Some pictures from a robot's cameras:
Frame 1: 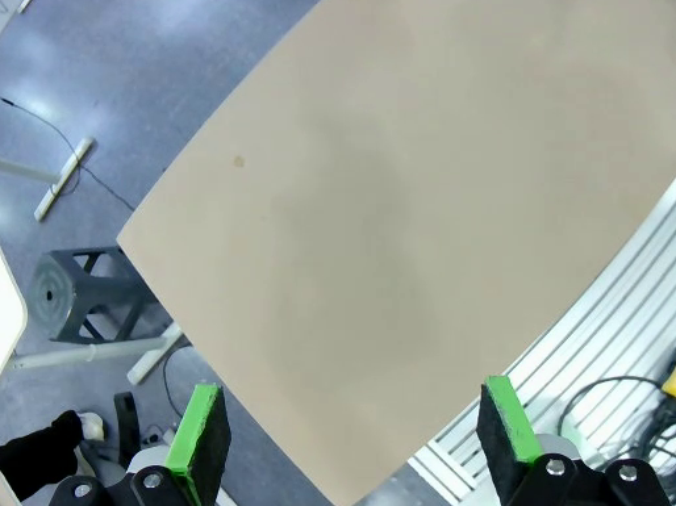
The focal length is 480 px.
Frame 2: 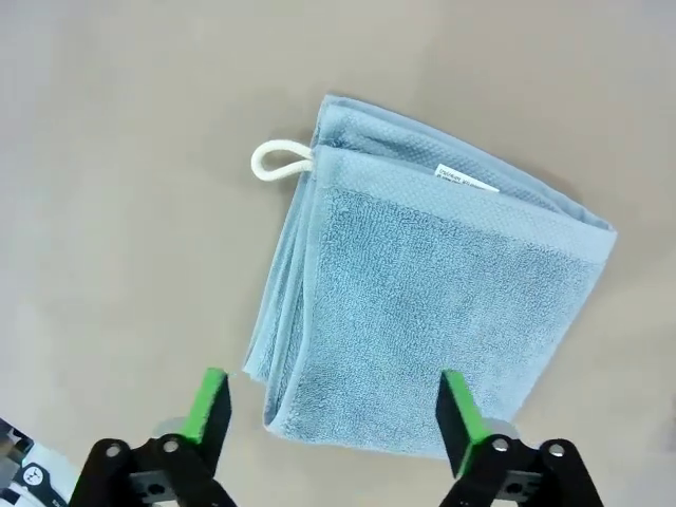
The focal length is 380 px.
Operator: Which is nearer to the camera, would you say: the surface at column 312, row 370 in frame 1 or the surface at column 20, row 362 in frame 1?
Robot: The surface at column 312, row 370 in frame 1, it seems.
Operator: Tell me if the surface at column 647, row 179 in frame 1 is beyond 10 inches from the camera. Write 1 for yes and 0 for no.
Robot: 1
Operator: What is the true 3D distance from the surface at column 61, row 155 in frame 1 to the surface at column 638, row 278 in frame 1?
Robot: Close to 93.5 inches.
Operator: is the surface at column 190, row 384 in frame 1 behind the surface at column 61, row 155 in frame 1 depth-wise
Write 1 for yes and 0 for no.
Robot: 0
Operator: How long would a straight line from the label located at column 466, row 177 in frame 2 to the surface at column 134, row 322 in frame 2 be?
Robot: Roughly 9.1 inches in a straight line.
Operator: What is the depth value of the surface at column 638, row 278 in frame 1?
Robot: Looks like 26.1 inches.
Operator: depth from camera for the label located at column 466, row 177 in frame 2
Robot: I'd estimate 6.8 inches.
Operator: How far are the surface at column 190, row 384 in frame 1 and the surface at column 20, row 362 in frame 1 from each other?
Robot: Best guess: 29.0 inches.
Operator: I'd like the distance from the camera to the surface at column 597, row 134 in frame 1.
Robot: Its depth is about 22.7 inches.
